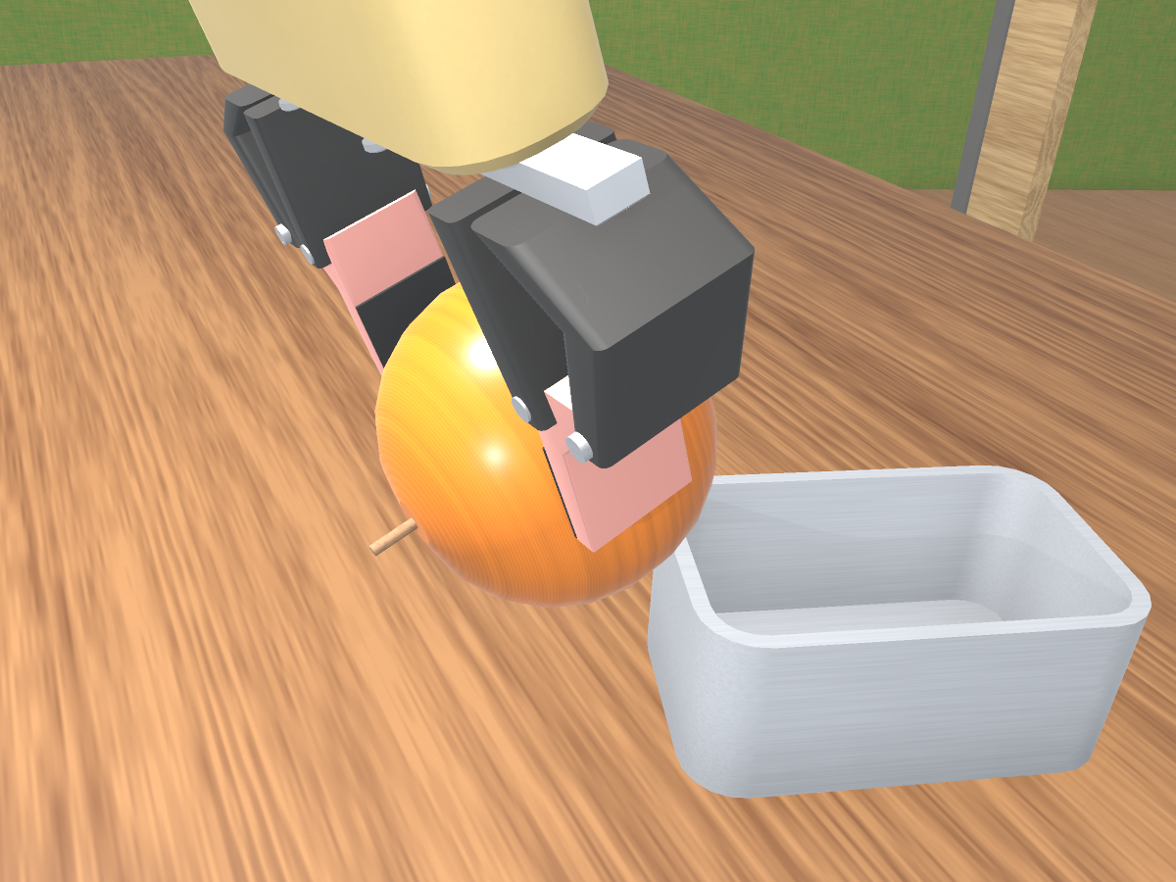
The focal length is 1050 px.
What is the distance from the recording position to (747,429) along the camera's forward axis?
1.781ft

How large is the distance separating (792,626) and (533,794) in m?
0.126

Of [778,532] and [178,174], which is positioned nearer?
[778,532]

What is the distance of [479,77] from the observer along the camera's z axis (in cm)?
12.7

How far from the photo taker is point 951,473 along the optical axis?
39.2cm

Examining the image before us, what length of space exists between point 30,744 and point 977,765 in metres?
0.311

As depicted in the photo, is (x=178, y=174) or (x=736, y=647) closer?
(x=736, y=647)

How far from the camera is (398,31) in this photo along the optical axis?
0.125 m

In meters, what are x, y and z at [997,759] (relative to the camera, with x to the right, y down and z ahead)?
(0.134, 0.104, 0.344)

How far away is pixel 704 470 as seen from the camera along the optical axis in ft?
0.686

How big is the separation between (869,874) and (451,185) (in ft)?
2.259

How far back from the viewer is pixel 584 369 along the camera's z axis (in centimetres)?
13.5

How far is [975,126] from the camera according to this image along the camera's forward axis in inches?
107.89

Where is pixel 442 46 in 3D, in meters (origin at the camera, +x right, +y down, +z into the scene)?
(-0.017, -0.047, 0.125)

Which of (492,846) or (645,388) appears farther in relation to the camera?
(492,846)

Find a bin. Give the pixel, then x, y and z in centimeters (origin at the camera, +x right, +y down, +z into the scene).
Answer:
(888,678), at (9.1, 7.2, 31.7)

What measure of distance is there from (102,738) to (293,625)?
77 mm

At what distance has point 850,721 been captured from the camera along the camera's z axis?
1.066 ft
